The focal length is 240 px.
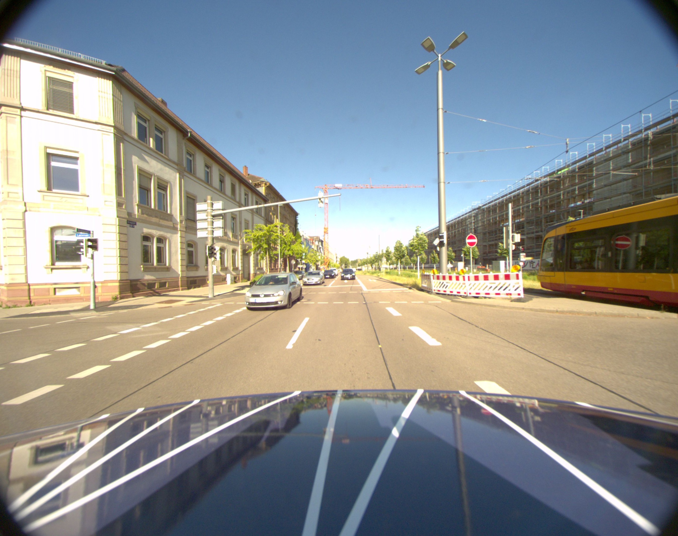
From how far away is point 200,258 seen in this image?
20.2 metres

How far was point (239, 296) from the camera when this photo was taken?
15.9m

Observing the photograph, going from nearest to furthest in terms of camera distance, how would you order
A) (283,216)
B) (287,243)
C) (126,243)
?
(126,243)
(287,243)
(283,216)

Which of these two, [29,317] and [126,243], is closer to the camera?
[29,317]

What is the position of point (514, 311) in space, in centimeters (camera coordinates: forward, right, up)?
(779, 571, -134)

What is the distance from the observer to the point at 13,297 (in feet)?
36.1

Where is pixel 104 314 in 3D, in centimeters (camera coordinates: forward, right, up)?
(1016, -1007, -188)

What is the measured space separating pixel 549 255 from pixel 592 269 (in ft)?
5.08

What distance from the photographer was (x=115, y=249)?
1269 centimetres

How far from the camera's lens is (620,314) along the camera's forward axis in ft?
21.8

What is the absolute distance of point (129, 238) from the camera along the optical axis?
13.5 metres

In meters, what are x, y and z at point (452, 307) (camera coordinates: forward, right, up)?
(9.39, 4.44, -1.46)

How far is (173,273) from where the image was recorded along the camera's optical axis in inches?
664

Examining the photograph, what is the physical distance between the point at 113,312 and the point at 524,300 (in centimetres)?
1788

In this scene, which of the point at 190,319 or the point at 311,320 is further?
the point at 190,319

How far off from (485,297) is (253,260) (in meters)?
27.6

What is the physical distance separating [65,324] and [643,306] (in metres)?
18.8

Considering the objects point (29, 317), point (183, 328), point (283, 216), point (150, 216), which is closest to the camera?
point (183, 328)

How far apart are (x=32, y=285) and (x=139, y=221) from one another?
533 cm

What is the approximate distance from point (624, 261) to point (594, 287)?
4.11ft

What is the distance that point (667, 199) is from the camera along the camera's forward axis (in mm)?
6922

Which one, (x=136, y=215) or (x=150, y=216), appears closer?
(x=136, y=215)

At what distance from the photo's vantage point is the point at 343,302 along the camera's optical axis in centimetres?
1170
